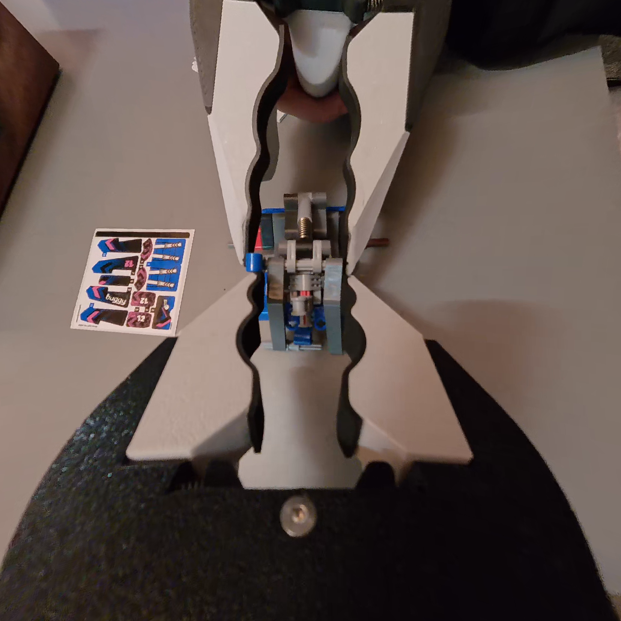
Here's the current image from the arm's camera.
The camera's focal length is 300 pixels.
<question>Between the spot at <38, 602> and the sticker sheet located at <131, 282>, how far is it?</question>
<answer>20.8 cm</answer>
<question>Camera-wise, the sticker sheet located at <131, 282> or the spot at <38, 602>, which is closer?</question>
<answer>the spot at <38, 602></answer>
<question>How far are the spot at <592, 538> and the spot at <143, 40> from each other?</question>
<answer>47.3 cm</answer>
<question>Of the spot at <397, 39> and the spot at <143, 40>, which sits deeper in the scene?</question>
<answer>the spot at <143, 40></answer>
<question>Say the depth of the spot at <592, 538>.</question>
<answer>15.0 cm</answer>
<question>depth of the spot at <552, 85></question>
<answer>20.3 cm</answer>
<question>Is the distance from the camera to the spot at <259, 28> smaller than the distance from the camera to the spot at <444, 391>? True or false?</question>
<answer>false</answer>
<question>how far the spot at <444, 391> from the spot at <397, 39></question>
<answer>13.0 cm</answer>
